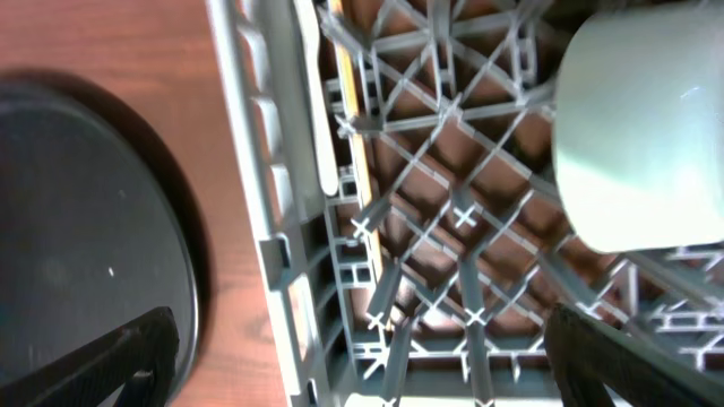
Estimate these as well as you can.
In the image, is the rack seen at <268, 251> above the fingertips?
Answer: Yes.
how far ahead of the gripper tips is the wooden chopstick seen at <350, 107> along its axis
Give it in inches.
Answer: About 7.5 inches.
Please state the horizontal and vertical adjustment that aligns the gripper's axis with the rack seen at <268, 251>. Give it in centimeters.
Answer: 5.0 centimeters to the left, 3.8 centimeters down.
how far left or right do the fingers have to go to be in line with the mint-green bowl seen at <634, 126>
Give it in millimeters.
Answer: 109 millimeters to the right.
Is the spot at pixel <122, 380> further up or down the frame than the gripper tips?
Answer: Down.
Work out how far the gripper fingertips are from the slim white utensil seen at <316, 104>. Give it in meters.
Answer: About 0.195 meters.
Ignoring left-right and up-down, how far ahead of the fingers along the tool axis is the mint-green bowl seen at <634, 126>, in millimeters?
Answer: About 74 millimeters.
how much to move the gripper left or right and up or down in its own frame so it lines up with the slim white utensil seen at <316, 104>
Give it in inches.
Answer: 1.2 inches to the left, 1.0 inches up.
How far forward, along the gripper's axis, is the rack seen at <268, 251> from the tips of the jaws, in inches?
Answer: About 4.0 inches.
